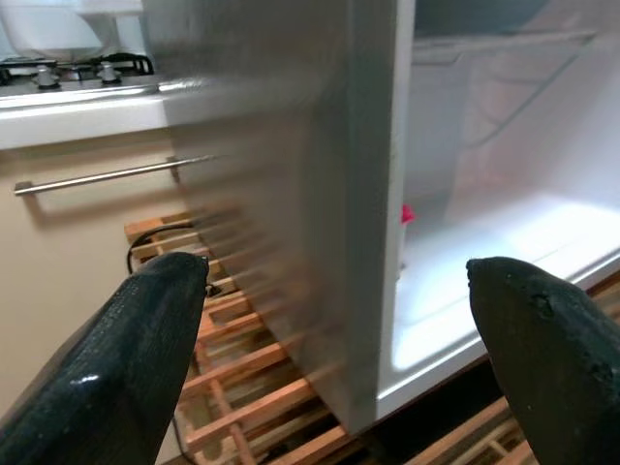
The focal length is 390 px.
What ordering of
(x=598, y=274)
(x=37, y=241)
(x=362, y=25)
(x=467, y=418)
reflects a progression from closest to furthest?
1. (x=362, y=25)
2. (x=467, y=418)
3. (x=598, y=274)
4. (x=37, y=241)

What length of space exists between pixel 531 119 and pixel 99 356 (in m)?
0.544

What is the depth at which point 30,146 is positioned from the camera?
0.468 meters

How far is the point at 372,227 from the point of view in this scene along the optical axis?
19.6 centimetres

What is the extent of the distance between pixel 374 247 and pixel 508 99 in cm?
41.0

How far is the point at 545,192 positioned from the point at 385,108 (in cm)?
41.2

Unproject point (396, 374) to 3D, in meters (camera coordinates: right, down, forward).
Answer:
(0.063, 0.108, 0.287)

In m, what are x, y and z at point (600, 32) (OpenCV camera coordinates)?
(0.299, -0.201, 0.404)

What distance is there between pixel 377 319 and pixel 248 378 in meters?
0.159

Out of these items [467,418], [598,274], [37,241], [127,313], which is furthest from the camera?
[37,241]

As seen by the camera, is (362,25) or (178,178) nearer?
(362,25)

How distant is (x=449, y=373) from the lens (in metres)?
0.306

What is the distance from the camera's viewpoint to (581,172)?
44.9 centimetres

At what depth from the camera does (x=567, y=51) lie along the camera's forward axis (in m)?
0.432

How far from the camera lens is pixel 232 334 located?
37.3 centimetres

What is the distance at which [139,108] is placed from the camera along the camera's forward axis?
0.513 m

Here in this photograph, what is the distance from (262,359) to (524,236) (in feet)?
1.115

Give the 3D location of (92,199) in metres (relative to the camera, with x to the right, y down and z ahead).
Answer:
(-0.294, -0.038, 0.522)

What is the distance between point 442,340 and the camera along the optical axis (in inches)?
12.43

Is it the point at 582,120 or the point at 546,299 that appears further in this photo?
the point at 582,120

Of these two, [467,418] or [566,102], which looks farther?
[566,102]

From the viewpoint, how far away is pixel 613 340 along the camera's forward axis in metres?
0.063

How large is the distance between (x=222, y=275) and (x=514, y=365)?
392 mm
